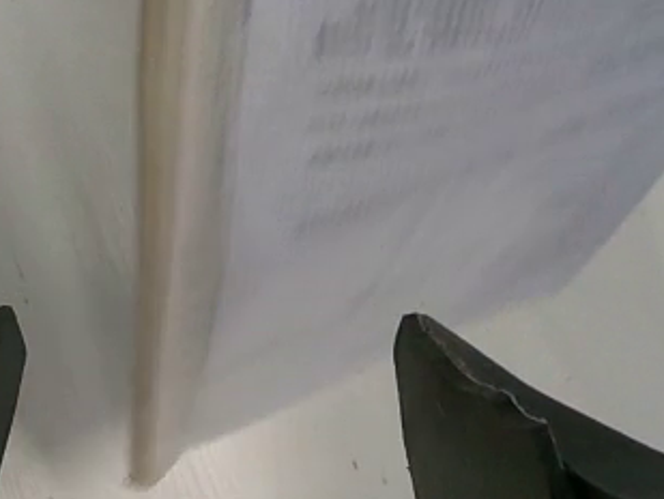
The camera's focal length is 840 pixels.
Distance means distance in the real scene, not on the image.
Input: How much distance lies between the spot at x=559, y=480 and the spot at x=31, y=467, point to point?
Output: approx. 0.336 meters
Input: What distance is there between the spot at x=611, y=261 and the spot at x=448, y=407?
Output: approx. 0.549 meters
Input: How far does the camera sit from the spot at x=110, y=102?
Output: approx. 0.430 meters
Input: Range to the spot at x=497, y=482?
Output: approx. 0.097 meters
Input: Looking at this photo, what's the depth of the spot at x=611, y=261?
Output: approx. 0.636 meters
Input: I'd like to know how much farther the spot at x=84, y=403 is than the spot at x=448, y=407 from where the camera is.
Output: approx. 0.271 meters
